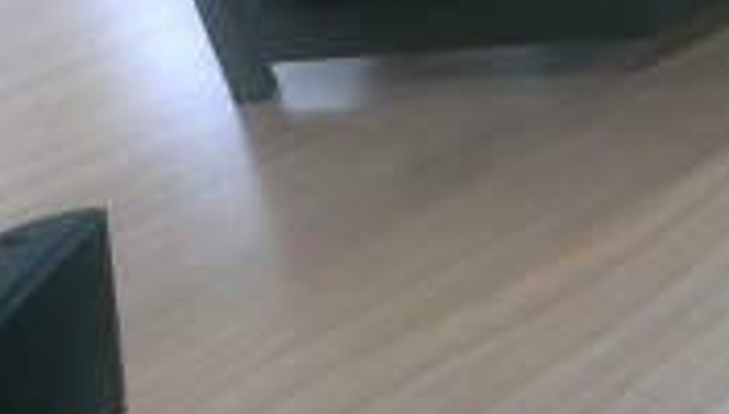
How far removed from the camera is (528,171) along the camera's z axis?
0.215 meters

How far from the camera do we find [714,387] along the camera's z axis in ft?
0.497

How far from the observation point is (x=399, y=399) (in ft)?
0.546

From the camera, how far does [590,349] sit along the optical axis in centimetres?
16.5

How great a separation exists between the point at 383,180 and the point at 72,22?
203mm

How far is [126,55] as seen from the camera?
12.95 inches

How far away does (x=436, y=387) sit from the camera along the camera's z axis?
0.547 feet

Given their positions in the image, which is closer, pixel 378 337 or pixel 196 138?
pixel 378 337

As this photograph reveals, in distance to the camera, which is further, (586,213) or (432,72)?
(432,72)

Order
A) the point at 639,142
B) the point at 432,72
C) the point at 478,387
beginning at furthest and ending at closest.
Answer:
the point at 432,72 > the point at 639,142 > the point at 478,387

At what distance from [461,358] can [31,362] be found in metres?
0.104

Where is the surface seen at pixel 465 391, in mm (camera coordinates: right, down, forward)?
(19, 34, 164)

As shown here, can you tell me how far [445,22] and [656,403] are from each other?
0.399 feet

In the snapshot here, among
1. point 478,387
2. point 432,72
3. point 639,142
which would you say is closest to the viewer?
point 478,387

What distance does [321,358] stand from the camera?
0.181 meters

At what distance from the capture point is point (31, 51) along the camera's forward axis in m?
0.357

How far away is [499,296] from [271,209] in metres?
0.070

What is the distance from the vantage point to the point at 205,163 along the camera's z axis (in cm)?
25.3

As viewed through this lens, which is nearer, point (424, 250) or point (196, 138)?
point (424, 250)

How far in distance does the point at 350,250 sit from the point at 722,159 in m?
0.088

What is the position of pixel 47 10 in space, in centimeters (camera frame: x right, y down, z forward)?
(-13.5, -8.4, 39.2)

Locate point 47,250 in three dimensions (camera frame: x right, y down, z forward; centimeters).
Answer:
(-3.0, 0.4, 8.8)
